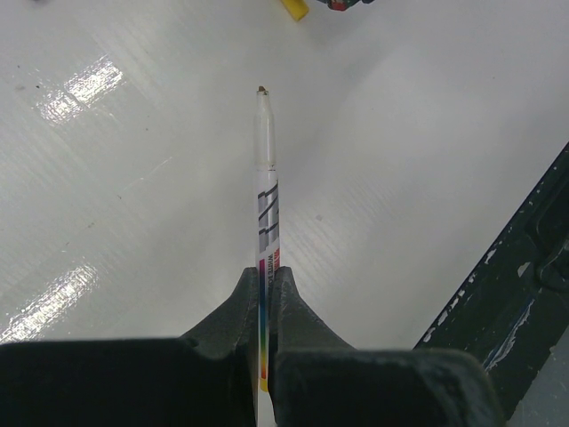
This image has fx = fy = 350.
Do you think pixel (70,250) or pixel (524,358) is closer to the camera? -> pixel (70,250)
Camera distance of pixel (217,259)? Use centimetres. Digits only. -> 20.6
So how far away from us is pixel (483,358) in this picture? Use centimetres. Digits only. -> 27.8
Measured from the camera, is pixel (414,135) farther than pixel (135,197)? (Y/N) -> Y
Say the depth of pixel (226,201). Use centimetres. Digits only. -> 20.9
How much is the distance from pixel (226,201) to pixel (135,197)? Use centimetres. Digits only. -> 5.0
